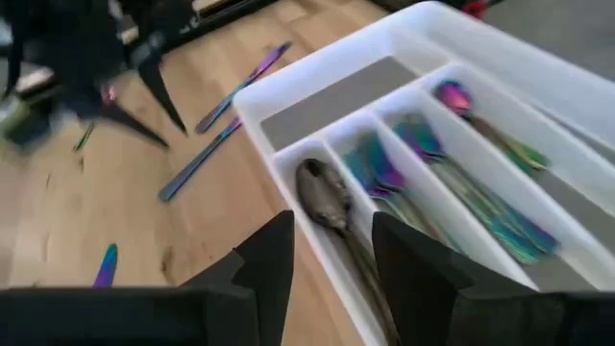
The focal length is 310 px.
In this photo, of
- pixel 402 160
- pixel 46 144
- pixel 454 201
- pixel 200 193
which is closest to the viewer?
pixel 454 201

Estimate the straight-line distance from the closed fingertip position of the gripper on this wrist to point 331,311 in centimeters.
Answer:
18.7

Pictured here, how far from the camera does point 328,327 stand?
0.854 ft

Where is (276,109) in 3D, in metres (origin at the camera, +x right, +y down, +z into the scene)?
(-0.039, -0.085, 0.421)

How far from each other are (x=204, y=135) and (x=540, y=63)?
40.7cm

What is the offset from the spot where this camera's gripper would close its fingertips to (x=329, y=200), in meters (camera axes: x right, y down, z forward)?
(0.012, 0.007, 0.185)

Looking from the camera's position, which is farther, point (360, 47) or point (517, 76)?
point (360, 47)

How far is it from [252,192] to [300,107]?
0.14 m

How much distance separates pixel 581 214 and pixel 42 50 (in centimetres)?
46.1

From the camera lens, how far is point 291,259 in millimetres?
95

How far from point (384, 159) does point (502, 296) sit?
27.6cm

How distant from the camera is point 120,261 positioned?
344 mm

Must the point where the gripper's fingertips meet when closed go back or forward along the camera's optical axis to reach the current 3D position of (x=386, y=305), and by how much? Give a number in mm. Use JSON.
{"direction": "forward", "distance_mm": 143}

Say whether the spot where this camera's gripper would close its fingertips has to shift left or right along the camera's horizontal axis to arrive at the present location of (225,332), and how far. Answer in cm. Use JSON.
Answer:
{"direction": "left", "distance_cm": 2.1}

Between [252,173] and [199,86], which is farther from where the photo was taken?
[199,86]

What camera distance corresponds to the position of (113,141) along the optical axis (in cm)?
47.5

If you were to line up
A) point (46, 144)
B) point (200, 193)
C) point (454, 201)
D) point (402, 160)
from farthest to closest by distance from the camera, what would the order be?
point (46, 144), point (200, 193), point (402, 160), point (454, 201)

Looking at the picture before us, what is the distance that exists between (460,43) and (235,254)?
0.43 meters

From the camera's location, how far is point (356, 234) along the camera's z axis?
0.958 feet

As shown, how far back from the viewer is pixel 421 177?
0.29 metres

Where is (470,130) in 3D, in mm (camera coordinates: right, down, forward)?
(158, -41, 299)

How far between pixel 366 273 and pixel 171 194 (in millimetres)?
252

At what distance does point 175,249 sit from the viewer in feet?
1.11

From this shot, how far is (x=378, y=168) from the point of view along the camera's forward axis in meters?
0.32

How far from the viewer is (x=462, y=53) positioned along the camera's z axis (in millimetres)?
397

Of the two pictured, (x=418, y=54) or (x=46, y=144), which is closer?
(x=418, y=54)

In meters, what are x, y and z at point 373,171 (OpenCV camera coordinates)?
(0.070, -0.001, 0.321)
